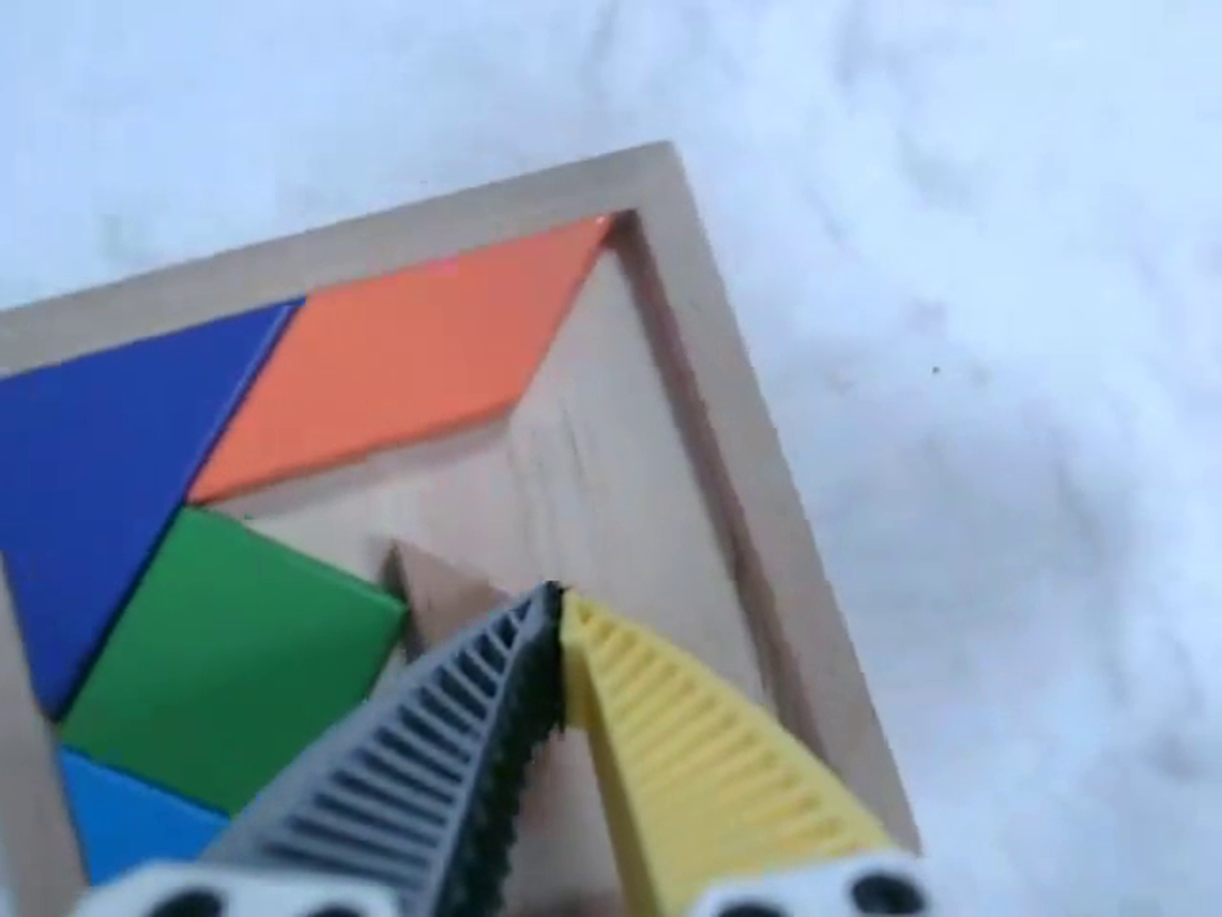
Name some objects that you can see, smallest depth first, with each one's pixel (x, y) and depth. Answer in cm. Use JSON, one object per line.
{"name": "dark blue puzzle piece", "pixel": [123, 822], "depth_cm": 12.0}
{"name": "green square block", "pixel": [235, 648], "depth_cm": 12.4}
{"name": "dark blue puzzle piece", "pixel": [98, 451], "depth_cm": 12.5}
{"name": "wooden puzzle tray", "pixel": [218, 472], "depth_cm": 12.6}
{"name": "orange parallelogram block", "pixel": [432, 348], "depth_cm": 13.3}

